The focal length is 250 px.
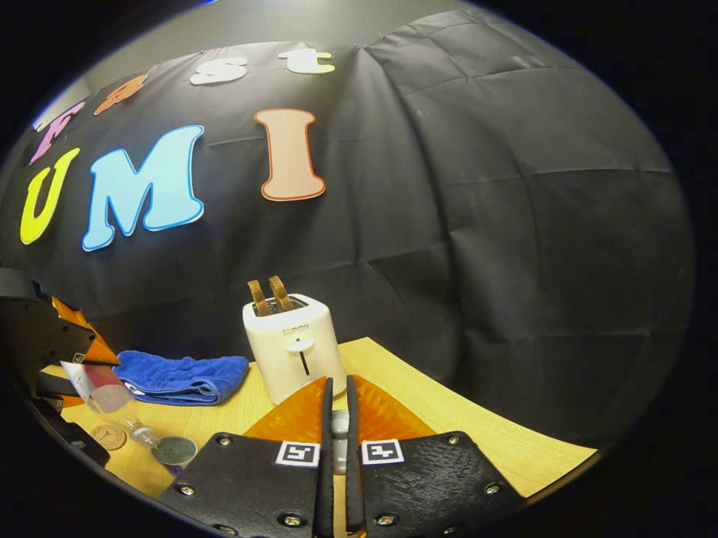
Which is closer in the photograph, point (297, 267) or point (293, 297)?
point (293, 297)

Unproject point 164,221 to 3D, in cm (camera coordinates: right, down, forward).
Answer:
(-39.4, -11.5, 36.6)

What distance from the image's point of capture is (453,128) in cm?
45.7

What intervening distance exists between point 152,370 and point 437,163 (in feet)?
2.73

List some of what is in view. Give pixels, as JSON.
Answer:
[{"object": "teapot lid", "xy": [339, 424]}]

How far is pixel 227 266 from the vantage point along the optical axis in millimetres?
452

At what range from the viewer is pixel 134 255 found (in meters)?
0.34

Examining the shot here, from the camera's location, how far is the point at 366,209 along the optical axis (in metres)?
0.58

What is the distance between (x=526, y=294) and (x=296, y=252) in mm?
505

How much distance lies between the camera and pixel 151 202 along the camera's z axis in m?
0.35

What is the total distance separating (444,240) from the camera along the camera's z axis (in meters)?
0.51

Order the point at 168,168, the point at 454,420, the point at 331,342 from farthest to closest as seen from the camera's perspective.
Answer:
1. the point at 168,168
2. the point at 331,342
3. the point at 454,420

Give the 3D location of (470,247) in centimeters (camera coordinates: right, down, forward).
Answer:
(23.7, -5.1, 46.9)

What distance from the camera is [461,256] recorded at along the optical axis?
484 mm

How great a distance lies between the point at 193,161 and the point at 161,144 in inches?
4.77

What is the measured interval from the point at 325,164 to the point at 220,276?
0.40 meters

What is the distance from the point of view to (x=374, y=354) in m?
0.47

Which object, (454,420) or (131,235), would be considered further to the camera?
(131,235)
